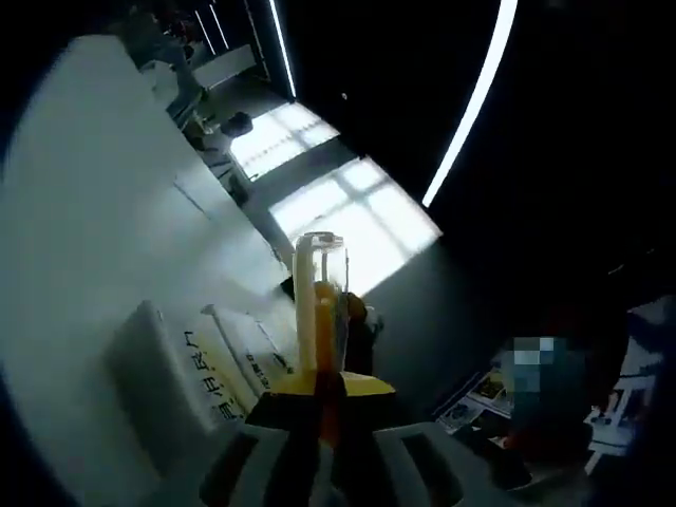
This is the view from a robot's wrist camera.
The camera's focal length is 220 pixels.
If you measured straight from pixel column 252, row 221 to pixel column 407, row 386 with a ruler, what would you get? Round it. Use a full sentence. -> The estimated distance from pixel column 407, row 386 to pixel column 252, row 221 is 2.9 meters.
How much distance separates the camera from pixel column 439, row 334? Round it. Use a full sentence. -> Pixel column 439, row 334 lies at roughly 2.4 meters from the camera.
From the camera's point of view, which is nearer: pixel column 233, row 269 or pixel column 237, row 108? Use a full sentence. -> Measured from the camera, the closer of pixel column 233, row 269 and pixel column 237, row 108 is pixel column 233, row 269.
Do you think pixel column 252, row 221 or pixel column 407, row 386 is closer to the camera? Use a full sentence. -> In the depth comparison of pixel column 252, row 221 and pixel column 407, row 386, the closer one is pixel column 407, row 386.
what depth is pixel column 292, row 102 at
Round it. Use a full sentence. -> The distance from the camera to pixel column 292, row 102 is 3.8 meters.
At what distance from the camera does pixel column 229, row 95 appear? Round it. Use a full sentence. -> Pixel column 229, row 95 appears at a camera distance of 3.9 meters.
